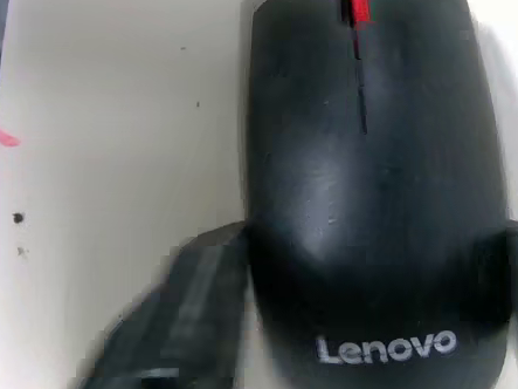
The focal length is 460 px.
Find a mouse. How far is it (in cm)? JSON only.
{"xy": [377, 182], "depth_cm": 8.7}
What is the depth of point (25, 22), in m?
0.141
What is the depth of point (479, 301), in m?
0.086
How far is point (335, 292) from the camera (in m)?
0.082
